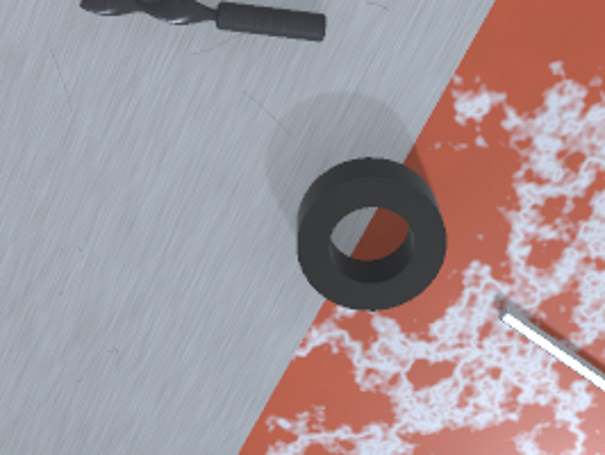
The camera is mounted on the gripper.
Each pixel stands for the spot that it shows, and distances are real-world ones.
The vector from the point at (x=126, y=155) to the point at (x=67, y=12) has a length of 5.7 centimetres.
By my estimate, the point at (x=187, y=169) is 36.9 centimetres from the camera.
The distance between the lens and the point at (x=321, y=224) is 35.9 centimetres.
